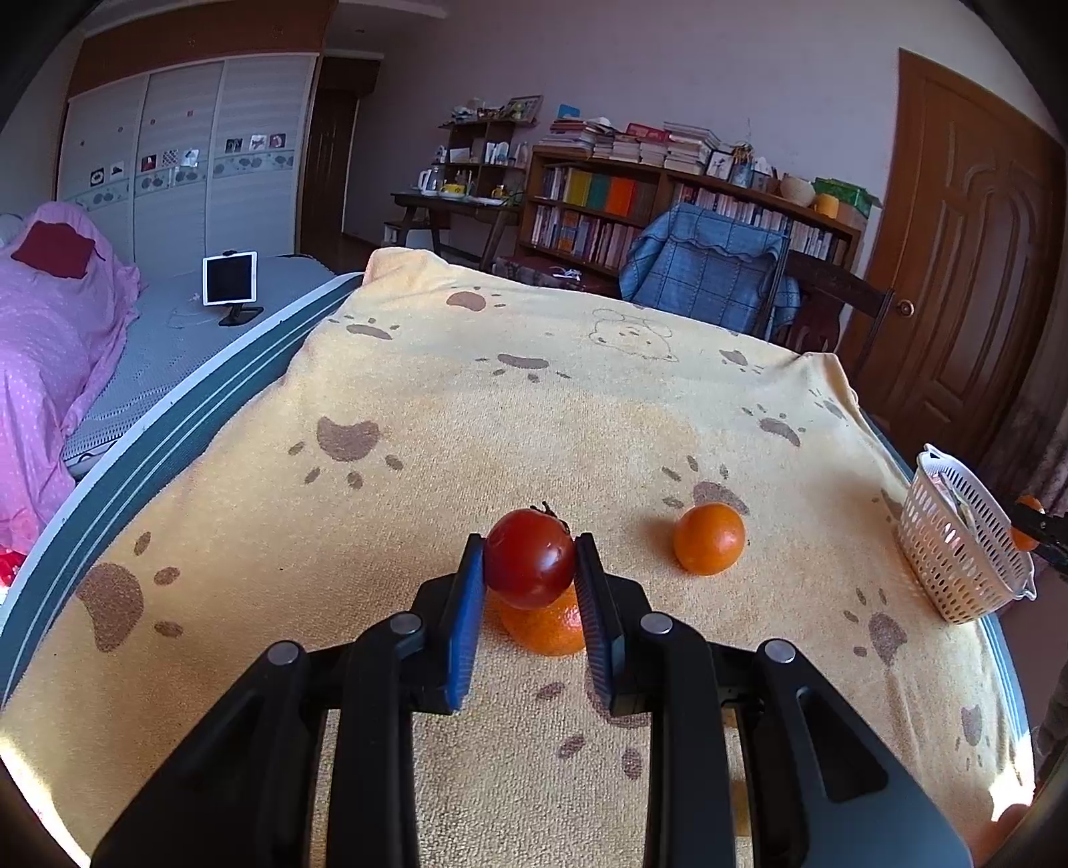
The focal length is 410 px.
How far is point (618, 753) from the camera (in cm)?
11.9
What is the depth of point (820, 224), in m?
1.018
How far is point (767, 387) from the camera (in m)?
0.405
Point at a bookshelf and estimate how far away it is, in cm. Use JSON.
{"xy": [843, 236], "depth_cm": 96.3}
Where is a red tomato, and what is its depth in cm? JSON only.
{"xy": [528, 549], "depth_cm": 11.0}
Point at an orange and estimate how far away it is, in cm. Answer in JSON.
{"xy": [709, 535], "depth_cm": 18.4}
